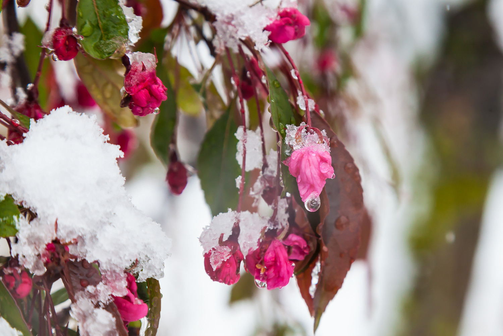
Does the pink flower bud at (144, 84) stretch wider than 0.021 meters?
A. No
B. Yes
A. No
Width across the icy flower bud at (309, 160), please.
0.011 meters
what's the real distance the red-brown leaf at (338, 221) to the flower stem at (243, 123)
A. 0.384 meters
B. 0.039 meters
C. 0.179 meters
D. 0.083 meters
B. 0.039 meters
Determine the length of the pink flower bud at (144, 84).
A. 0.016 meters
B. 0.032 meters
A. 0.016 meters
